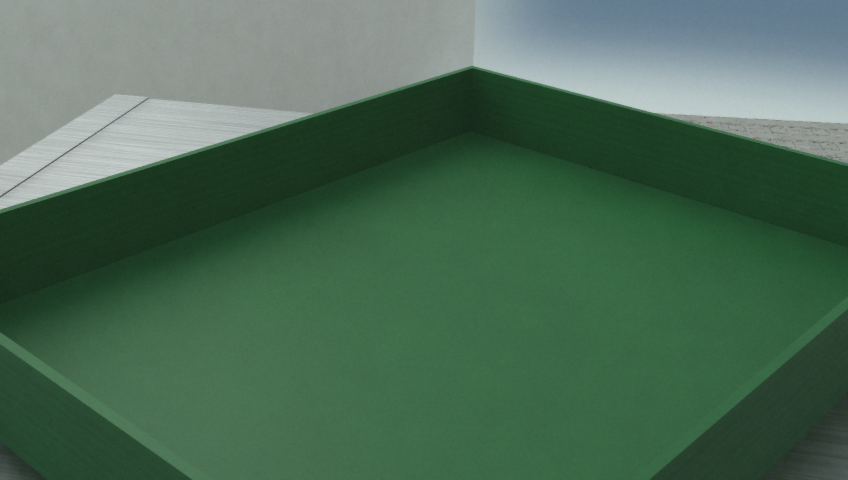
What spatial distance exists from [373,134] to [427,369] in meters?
0.133

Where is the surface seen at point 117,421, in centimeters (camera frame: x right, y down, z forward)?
(-5.5, 3.2, 19.1)

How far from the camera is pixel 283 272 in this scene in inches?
11.77

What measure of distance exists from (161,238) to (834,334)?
0.607 ft

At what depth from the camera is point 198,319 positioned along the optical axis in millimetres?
274

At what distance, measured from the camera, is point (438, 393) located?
0.805 feet

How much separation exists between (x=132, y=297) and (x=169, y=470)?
11.1 centimetres

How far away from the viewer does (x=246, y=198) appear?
33.3 centimetres

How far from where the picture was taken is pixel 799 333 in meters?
0.273

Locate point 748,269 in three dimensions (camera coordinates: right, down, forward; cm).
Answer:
(9.2, 0.8, 30.6)

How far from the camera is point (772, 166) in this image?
329 mm

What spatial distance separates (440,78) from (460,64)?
508.1 centimetres

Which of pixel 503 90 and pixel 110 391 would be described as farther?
pixel 503 90

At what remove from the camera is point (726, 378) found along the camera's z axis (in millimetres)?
253

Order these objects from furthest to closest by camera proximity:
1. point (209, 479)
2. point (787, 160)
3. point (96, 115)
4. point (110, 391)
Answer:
point (96, 115), point (787, 160), point (110, 391), point (209, 479)

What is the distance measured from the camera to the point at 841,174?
0.315 metres

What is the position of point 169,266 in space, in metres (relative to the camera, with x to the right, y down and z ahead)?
(-0.071, 0.007, 0.301)

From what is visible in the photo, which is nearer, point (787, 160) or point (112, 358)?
point (112, 358)

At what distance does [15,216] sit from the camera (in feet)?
0.904

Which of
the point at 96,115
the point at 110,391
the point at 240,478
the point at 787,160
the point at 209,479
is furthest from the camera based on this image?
the point at 96,115

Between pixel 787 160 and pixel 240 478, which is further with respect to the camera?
pixel 787 160

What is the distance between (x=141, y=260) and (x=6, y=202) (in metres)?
0.072

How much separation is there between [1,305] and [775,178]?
22.6 cm
